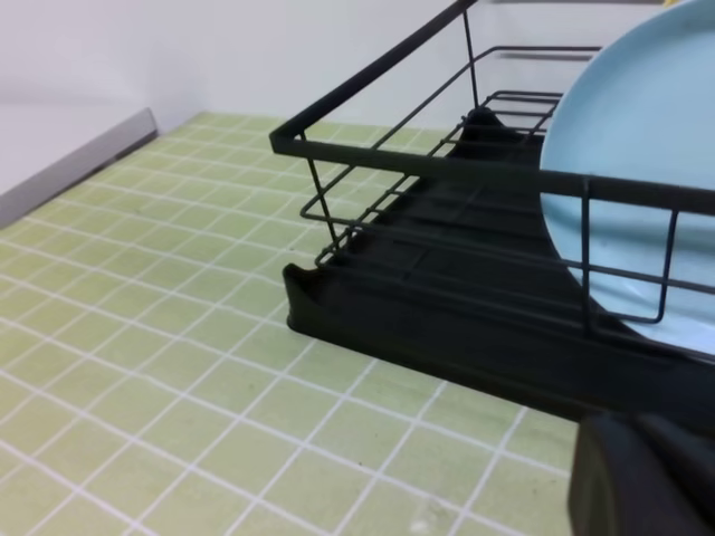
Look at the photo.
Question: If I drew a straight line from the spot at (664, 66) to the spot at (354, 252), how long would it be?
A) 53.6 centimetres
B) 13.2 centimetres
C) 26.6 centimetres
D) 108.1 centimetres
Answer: C)

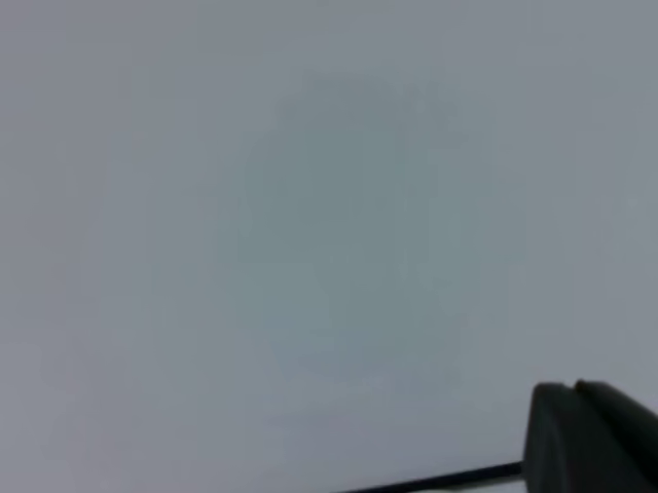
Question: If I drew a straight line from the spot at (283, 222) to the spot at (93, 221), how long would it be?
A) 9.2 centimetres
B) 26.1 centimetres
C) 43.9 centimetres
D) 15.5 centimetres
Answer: D)

